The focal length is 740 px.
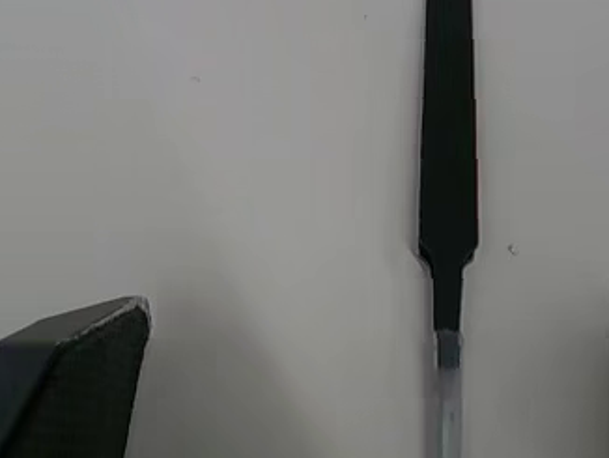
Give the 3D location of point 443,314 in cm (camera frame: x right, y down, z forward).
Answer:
(1.9, 1.2, 10.0)

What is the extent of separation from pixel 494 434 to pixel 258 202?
0.05m

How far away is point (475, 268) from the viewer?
0.11 metres

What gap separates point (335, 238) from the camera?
0.368 feet

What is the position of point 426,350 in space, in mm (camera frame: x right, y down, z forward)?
(17, 17, 100)

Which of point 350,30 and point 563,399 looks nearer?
point 563,399

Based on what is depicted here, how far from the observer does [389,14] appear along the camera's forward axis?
14.2 centimetres

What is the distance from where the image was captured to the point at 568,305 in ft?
0.34

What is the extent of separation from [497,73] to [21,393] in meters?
0.10

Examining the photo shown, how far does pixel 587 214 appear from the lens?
0.11 meters

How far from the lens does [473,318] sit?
0.10 m

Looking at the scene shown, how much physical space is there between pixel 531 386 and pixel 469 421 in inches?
0.40

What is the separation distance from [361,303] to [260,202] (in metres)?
0.02

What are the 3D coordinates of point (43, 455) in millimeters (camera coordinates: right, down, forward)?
(-23, 20, 66)

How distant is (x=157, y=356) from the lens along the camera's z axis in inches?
4.03

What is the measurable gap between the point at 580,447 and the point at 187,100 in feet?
0.28

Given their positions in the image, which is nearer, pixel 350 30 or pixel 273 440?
pixel 273 440

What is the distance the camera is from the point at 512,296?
105 mm

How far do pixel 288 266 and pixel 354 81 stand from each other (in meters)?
0.04

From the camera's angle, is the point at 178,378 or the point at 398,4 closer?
the point at 178,378

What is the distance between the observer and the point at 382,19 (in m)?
0.14
